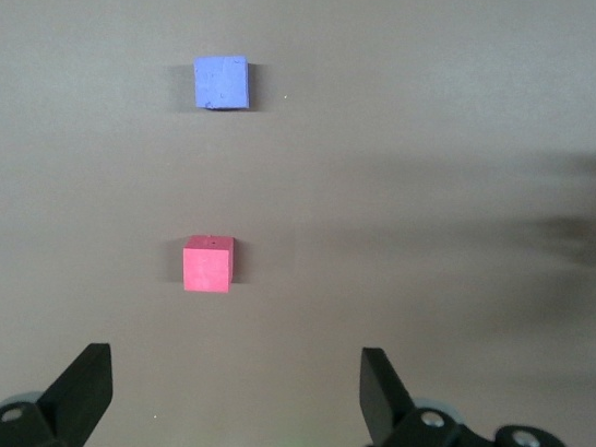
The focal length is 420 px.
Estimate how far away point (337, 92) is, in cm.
55.6
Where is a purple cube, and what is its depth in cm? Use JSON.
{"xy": [222, 83], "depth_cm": 50.1}
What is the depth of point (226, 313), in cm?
62.7
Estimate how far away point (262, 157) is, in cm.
57.7
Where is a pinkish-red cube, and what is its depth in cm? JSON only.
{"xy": [207, 265], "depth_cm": 55.2}
